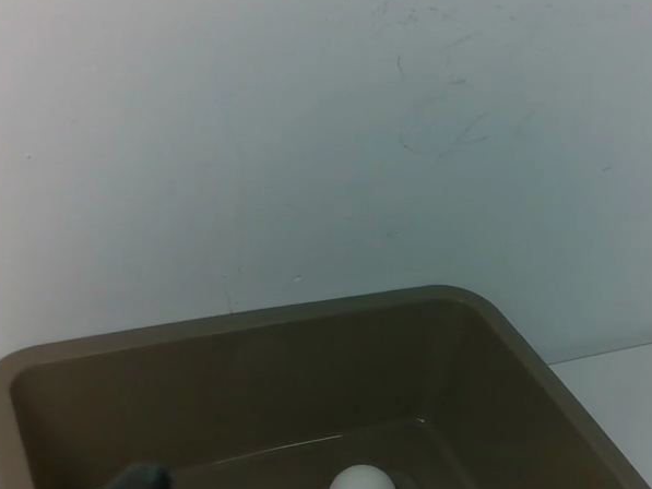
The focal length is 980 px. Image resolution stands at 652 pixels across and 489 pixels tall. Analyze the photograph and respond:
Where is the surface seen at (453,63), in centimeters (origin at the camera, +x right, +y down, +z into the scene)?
(6.9, -9.7, 53.2)

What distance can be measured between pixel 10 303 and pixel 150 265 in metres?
0.070

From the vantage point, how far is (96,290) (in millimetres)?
525

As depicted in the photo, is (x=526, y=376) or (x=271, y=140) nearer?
(x=271, y=140)

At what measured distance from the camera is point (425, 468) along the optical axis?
620 millimetres

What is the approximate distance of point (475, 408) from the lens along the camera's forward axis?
616 mm

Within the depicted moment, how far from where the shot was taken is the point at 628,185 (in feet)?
2.140

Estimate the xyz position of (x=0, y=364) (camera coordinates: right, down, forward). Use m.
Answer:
(-0.163, 0.061, 0.510)

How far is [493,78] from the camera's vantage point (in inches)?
21.59

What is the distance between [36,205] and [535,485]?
31.6cm

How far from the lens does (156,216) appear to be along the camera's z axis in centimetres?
51.3

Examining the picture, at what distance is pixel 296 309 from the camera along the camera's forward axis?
58.2 cm

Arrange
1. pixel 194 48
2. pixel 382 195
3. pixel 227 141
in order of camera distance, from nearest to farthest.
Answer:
pixel 194 48
pixel 227 141
pixel 382 195

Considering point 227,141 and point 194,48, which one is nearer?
point 194,48

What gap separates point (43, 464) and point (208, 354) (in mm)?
102

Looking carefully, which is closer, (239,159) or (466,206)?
(239,159)

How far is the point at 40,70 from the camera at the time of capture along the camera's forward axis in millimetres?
442

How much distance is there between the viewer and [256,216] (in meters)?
0.539

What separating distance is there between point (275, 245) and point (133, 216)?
3.35 inches

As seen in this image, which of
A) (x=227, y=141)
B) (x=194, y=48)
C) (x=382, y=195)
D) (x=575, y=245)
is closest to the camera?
(x=194, y=48)

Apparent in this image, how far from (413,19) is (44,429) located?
28.7 cm

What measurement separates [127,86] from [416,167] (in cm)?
17.7

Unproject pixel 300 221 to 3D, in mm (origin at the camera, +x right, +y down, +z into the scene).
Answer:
(-14, -13, 554)
